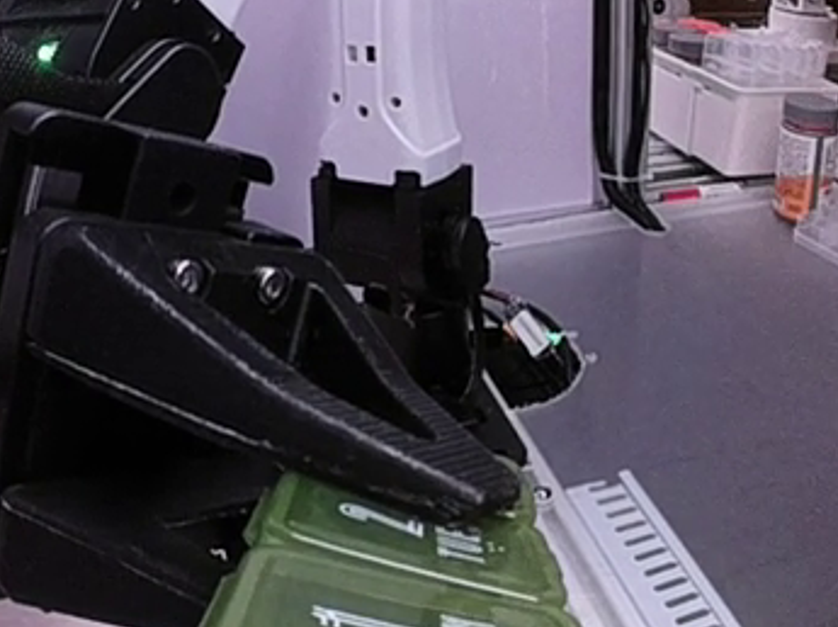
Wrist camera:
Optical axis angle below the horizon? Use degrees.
31
